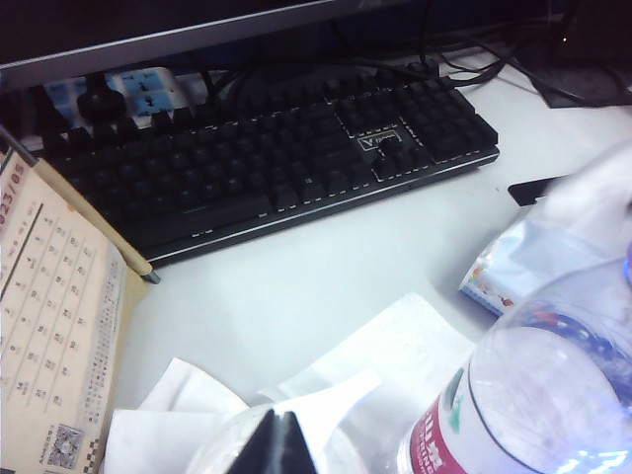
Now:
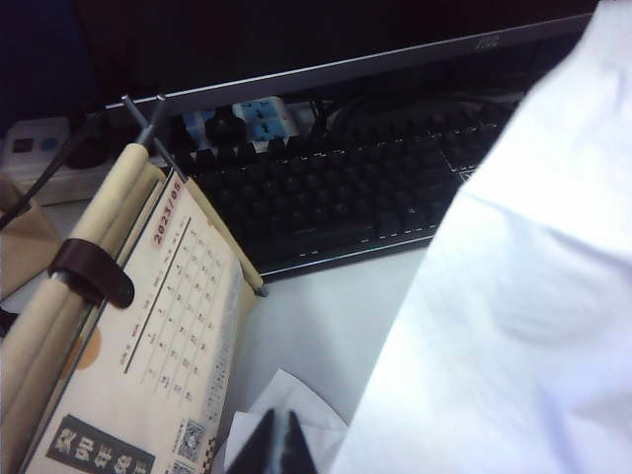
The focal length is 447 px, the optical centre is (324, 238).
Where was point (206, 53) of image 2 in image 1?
[47, 16]
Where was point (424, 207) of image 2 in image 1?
[321, 176]
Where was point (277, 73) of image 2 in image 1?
[139, 36]
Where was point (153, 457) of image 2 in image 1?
[12, 472]
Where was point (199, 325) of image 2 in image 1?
[66, 321]
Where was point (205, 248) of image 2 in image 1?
[67, 236]
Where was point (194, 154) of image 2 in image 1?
[65, 134]
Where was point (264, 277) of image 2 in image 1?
[153, 263]
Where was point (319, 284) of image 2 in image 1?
[217, 265]
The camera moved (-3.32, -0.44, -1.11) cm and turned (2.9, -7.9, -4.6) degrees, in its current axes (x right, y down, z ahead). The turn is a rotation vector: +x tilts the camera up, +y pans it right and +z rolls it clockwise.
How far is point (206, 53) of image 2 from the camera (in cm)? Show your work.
In image 1: (47, 16)
Lens distortion: small
Corrected for the turn = (47, 16) rotated by (-2.9, 7.9, 4.6) degrees = (147, 40)
Parallax in x = 147 − 206 = -59 px
Pixels from centre = 147 − 324 = -177 px
Depth = (focal length × move right − pixels from centre × move ahead) / parallax = (447 × (-3.32) − (-177) × (-1.11)) / (-59) = (-1484.04 − 196.47) / (-59) = -1680.51 / (-59) = 28.5 cm
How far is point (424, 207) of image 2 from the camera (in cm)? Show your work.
In image 1: (321, 176)
Lens distortion: small
Corrected for the turn = (321, 176) rotated by (-2.9, 7.9, 4.6) degrees = (387, 201)
Parallax in x = 387 − 424 = -37 px
Pixels from centre = 387 − 324 = 63 px
Depth = (focal length × move right − pixels from centre × move ahead) / parallax = (447 × (-3.32) − 63 × (-1.11)) / (-37) = (-1484.04 − (-69.93)) / (-37) = -1414.11 / (-37) = 38.2 cm
